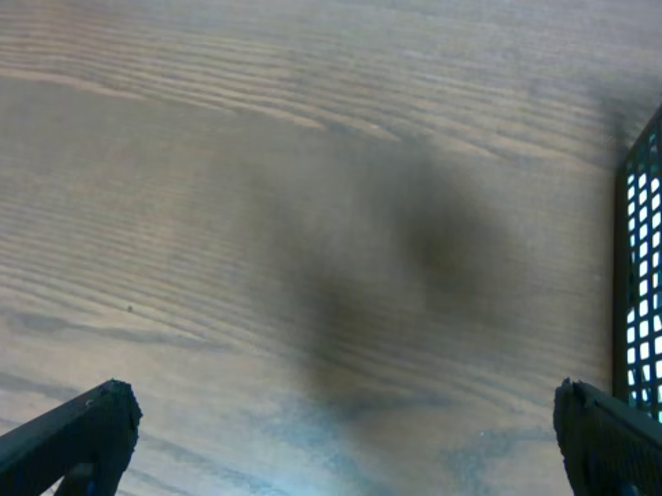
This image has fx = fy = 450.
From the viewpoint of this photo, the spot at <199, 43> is 40.1 cm away.
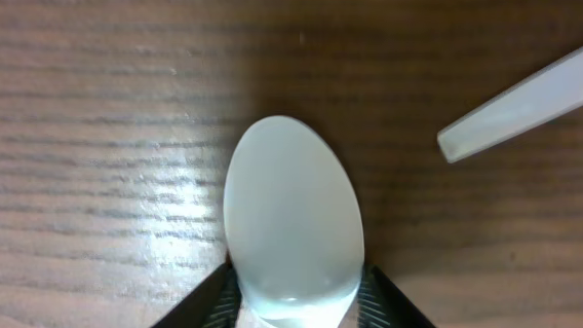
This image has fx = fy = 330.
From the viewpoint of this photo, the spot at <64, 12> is 7.5 cm away.
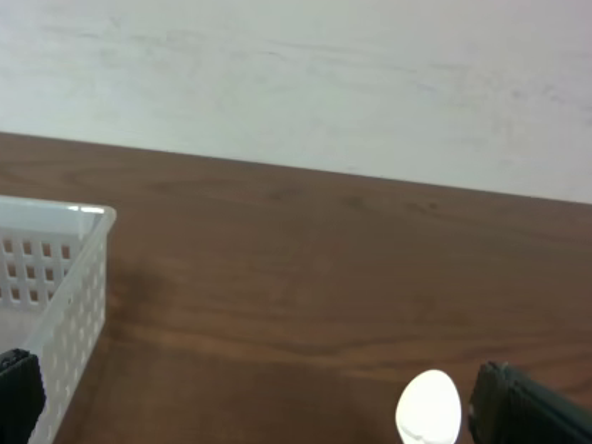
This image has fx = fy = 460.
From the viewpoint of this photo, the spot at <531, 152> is 61.0 cm away.
